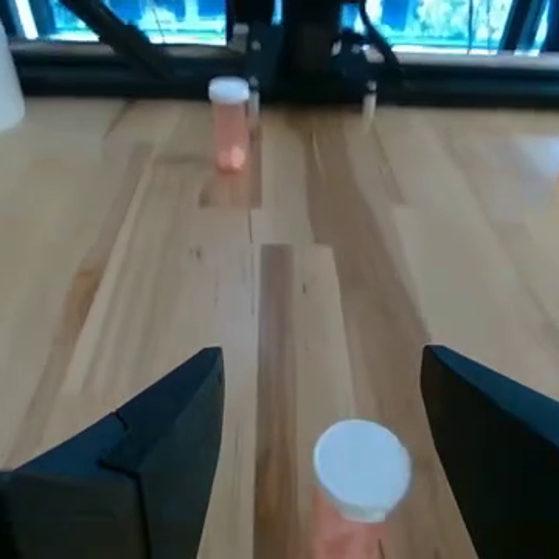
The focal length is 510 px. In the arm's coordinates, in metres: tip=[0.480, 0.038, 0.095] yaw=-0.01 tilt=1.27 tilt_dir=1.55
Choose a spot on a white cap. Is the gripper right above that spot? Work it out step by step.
White cap: at (361, 455)
Spot straight below the gripper: (318, 466)
Gap right in the picture: about 0.011 m
Gap up in the picture: about 0.003 m
Picture right, in the arm's axes = (cos(yaw), sin(yaw)) = (cos(-0.01), sin(-0.01)) = (1.000, -0.010)
Picture up, in the arm's axes = (-sin(yaw), cos(yaw)) = (0.010, 1.000)
Move = gap right * picture right + gap up * picture up = 0.011 * (1.000, -0.010) + 0.003 * (0.010, 1.000) = (0.011, 0.003) m
New position = tip + move = (0.480, 0.038) + (0.011, 0.003) = (0.491, 0.041) m
Length of the move = sqrt(0.011^2 + 0.003^2) = 0.011 m
Lined up (within 0.02 m)? 0.011 < 0.02, so yes
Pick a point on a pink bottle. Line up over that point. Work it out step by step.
Pink bottle: at (227, 87)
Spot straight below the gripper: (318, 466)
Gap right in the picture: about -0.050 m
Gap up in the picture: about 0.276 m
Picture right, in the arm's axes = (cos(yaw), sin(yaw)) = (cos(-0.01), sin(-0.01)) = (1.000, -0.010)
Picture up, in the arm's axes = (-sin(yaw), cos(yaw)) = (0.010, 1.000)
Move = gap right * picture right + gap up * picture up = -0.050 * (1.000, -0.010) + 0.276 * (0.010, 1.000) = (-0.047, 0.277) m
New position = tip + move = (0.480, 0.038) + (-0.047, 0.277) = (0.433, 0.315) m
Length of the move = sqrt((-0.047)^2 + 0.277^2) = 0.281 m
Lined up to begin with (within 0.02 m)? 0.281 >= 0.02, so no
